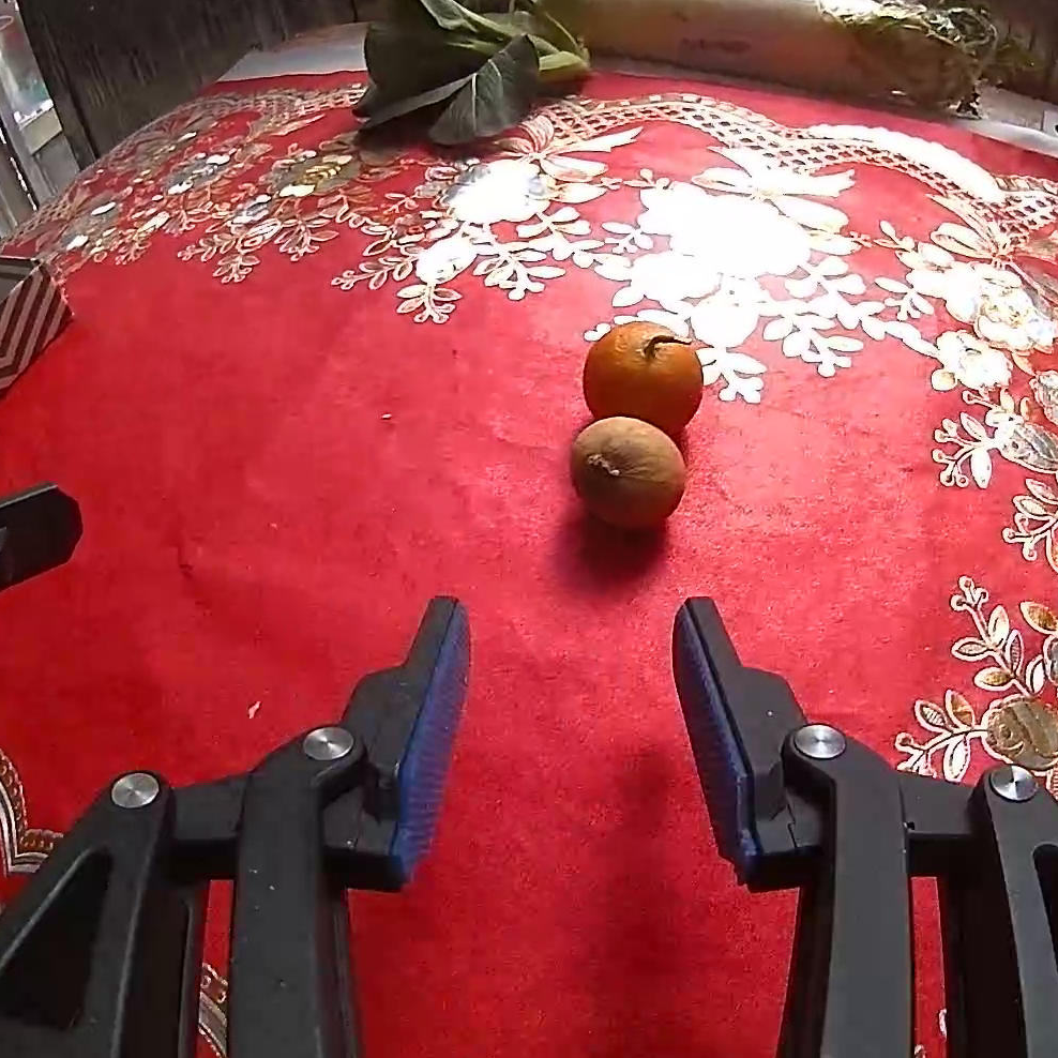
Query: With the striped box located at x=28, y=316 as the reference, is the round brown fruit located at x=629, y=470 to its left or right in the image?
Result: right
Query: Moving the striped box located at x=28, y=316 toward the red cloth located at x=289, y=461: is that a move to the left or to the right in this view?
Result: right
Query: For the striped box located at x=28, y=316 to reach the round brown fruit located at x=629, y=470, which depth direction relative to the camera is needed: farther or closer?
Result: closer
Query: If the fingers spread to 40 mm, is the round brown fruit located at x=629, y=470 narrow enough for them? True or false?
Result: true
